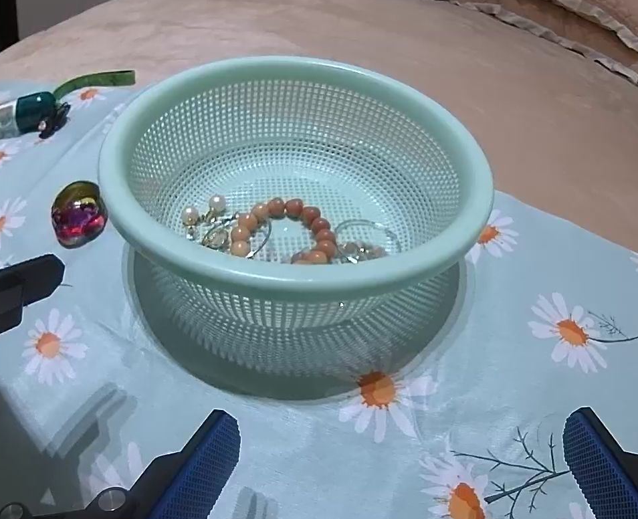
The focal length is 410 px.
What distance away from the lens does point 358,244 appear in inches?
10.05

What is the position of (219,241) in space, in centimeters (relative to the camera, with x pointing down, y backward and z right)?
(-1.2, -24.5, -6.0)

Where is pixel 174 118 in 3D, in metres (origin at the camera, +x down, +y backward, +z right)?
(-0.091, -0.243, -0.095)

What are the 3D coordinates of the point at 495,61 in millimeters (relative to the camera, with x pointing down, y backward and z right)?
(-358, -616, 290)

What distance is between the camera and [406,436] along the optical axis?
0.591ft

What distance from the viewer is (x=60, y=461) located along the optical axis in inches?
5.96

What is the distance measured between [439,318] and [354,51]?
42.6 cm

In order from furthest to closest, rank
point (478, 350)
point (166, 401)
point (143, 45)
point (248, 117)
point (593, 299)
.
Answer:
1. point (143, 45)
2. point (248, 117)
3. point (593, 299)
4. point (478, 350)
5. point (166, 401)

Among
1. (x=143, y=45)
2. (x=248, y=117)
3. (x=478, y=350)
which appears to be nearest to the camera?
(x=478, y=350)

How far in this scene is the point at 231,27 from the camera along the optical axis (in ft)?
1.796

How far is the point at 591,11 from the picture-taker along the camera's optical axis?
0.852m

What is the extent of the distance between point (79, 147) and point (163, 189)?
0.131m

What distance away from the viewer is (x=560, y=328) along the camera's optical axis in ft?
0.731

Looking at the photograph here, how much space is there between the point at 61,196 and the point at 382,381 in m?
0.237

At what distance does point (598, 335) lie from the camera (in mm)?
221

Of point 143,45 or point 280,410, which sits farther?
point 143,45

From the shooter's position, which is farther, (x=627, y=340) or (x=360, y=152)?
(x=360, y=152)

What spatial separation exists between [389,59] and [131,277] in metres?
0.447

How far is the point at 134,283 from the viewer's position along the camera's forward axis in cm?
22.4

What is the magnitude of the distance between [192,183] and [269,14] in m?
0.506

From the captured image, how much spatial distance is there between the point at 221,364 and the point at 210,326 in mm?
23

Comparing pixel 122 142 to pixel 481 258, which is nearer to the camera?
pixel 122 142

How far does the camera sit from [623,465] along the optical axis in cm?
5.9
